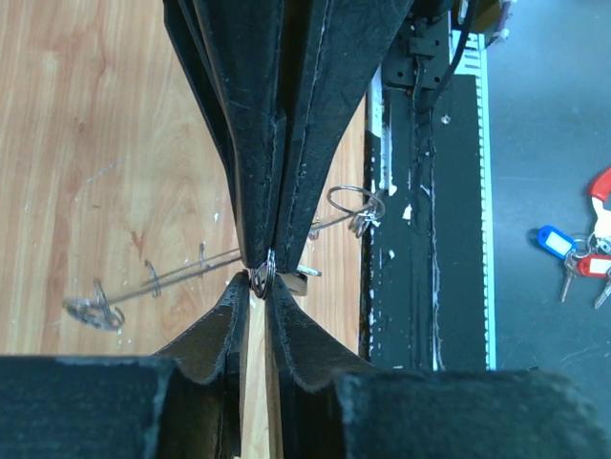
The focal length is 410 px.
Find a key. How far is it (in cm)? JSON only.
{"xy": [558, 244], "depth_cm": 41.8}
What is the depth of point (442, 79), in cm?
39.5
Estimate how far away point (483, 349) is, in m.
0.395
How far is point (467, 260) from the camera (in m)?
0.404
